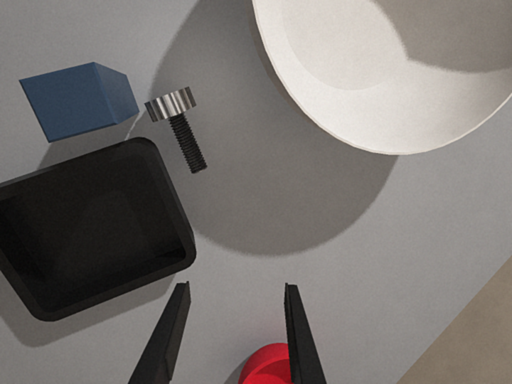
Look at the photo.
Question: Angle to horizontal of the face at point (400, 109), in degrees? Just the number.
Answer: 47

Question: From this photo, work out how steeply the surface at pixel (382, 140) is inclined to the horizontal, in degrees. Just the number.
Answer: 73

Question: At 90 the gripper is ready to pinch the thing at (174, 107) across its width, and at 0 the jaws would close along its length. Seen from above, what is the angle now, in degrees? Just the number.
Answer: 69

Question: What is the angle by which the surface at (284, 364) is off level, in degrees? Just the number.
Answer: 0

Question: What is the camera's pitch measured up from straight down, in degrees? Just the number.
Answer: 22

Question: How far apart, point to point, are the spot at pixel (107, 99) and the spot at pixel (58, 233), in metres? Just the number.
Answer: 0.11

